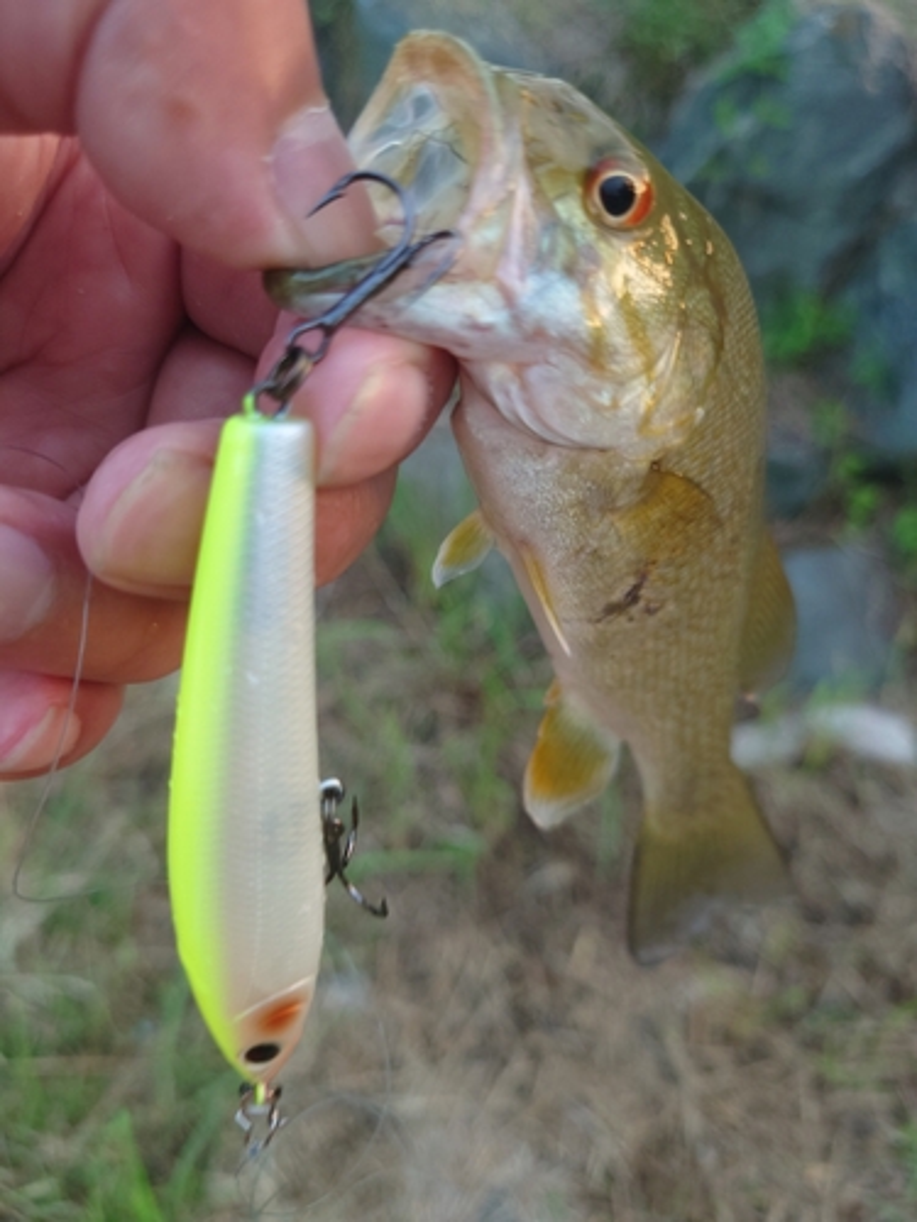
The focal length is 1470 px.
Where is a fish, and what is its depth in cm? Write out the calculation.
Position in the image: (595, 450)
Edge pixels: (470, 47), (727, 898)
Apparent span = √((727 − 470)² + (898 − 47)²) = 889 px
Actual span ≈ 12.1 cm
Depth = focal length × actual span / apparent span = 1470 × 12.1 / 889 = 20.0 cm
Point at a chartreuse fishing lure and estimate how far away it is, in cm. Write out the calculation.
Position in the image: (257, 731)
Edge pixels: (243, 1127), (353, 174)
Apparent span = √((353 − 243)² + (1127 − 174)²) = 959 px
Actual span ≈ 10.2 cm
Depth = focal length × actual span / apparent span = 1470 × 10.2 / 959 = 15.6 cm
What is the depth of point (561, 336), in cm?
18.5
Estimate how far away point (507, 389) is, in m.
0.188
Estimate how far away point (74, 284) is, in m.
0.240
